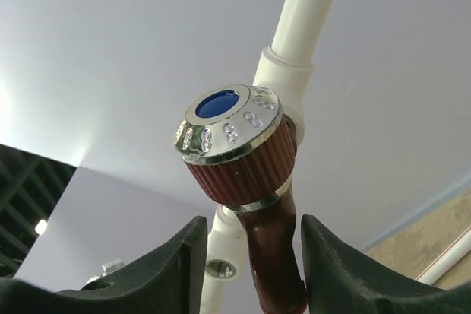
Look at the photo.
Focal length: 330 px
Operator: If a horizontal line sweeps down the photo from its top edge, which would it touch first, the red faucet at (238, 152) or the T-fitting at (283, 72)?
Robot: the T-fitting
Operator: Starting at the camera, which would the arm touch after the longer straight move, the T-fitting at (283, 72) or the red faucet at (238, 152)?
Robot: the T-fitting
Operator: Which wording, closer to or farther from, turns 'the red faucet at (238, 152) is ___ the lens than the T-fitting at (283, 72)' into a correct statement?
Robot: closer to
